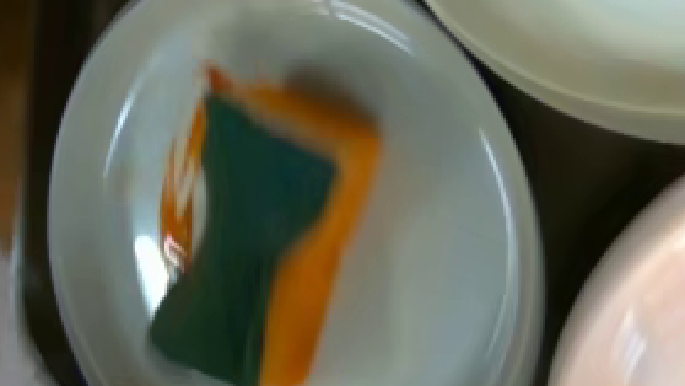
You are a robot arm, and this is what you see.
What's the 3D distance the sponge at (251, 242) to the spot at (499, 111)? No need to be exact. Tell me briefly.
~8 centimeters
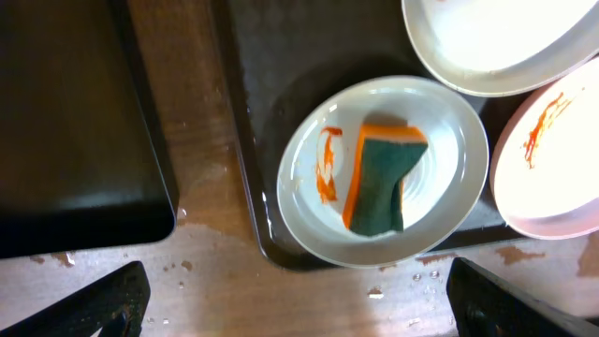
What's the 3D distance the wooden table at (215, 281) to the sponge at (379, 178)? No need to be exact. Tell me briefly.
~21 centimeters
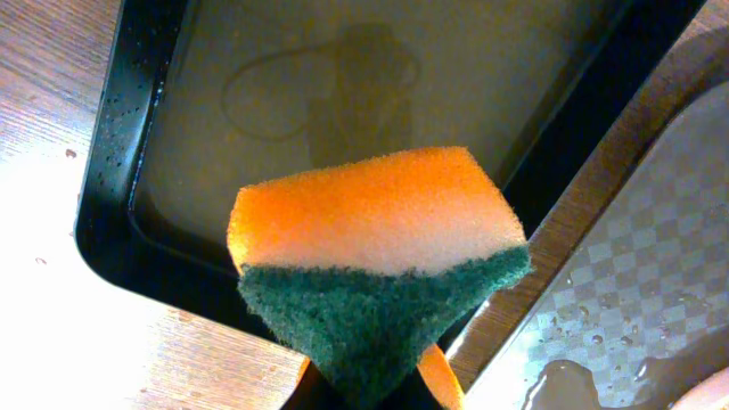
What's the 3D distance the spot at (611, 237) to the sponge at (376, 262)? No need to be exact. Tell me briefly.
~21 centimeters
